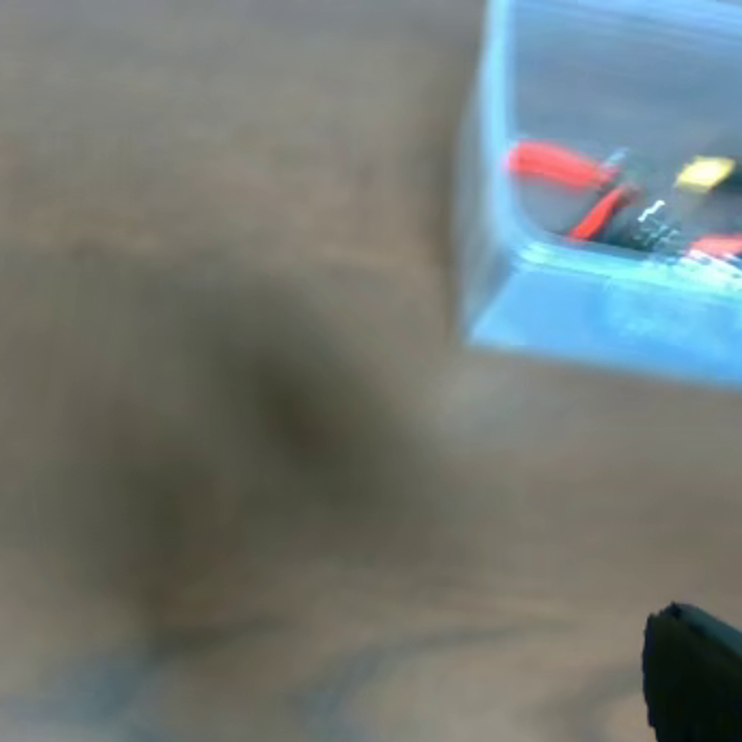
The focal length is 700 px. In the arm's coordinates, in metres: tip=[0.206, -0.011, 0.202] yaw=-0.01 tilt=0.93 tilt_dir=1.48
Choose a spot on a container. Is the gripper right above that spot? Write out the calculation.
Container: pixel (674, 83)
Spot straight below the gripper: (239, 707)
Error right in the picture ~ 0.228 m
Error up in the picture ~ 0.327 m
Picture right, in the arm's axes = (cos(yaw), sin(yaw)) = (cos(-0.01), sin(-0.01)) = (1.000, -0.010)
Picture up, in the arm's axes = (-sin(yaw), cos(yaw)) = (0.010, 1.000)
Move = error right * picture right + error up * picture up = 0.228 * (1.000, -0.010) + 0.327 * (0.010, 1.000) = (0.231, 0.325) m
Target = tip + move = (0.206, -0.011) + (0.231, 0.325) = (0.437, 0.314) m
Distance to move = sqrt(0.231**2 + 0.325**2) = 0.399 m
Lined up (within 0.02 m)? 0.399 >= 0.02, so no
